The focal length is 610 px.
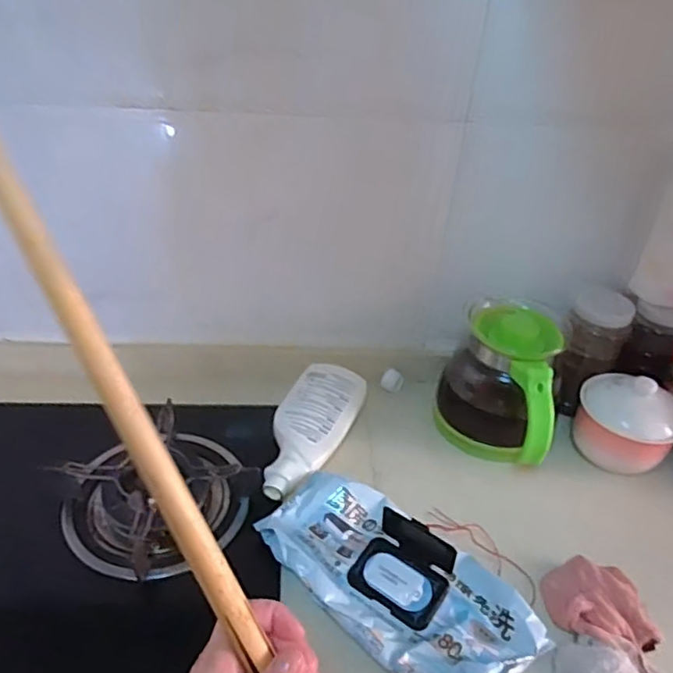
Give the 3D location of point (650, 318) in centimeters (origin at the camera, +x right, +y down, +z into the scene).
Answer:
(41.0, -2.0, 80.8)

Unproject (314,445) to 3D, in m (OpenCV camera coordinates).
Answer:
(-0.028, 0.136, 0.735)

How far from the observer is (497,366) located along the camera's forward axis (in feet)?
2.507

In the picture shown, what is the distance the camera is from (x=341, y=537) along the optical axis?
65.4 cm

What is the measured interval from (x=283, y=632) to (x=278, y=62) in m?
0.615

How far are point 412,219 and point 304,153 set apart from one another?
0.525 ft

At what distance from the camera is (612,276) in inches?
32.72

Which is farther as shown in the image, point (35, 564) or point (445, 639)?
point (35, 564)

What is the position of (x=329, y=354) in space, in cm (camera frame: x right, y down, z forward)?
(-1.1, 2.9, 87.0)

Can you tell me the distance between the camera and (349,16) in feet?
2.321

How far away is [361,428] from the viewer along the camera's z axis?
82.7 centimetres

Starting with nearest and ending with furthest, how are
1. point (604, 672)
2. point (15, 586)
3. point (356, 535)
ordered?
point (604, 672) < point (356, 535) < point (15, 586)

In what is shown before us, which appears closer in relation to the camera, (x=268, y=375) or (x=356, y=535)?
(x=356, y=535)

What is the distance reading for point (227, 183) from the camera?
76.9 cm

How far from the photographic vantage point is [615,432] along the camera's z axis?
765mm

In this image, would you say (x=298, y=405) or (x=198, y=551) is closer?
(x=198, y=551)

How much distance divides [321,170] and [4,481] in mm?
563

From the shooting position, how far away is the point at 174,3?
66.1 centimetres

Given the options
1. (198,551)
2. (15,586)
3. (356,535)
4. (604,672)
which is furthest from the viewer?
(15,586)

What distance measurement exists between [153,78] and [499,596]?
658 millimetres

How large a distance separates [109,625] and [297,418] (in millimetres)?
384

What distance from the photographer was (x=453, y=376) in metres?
0.814

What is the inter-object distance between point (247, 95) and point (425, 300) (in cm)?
34.7
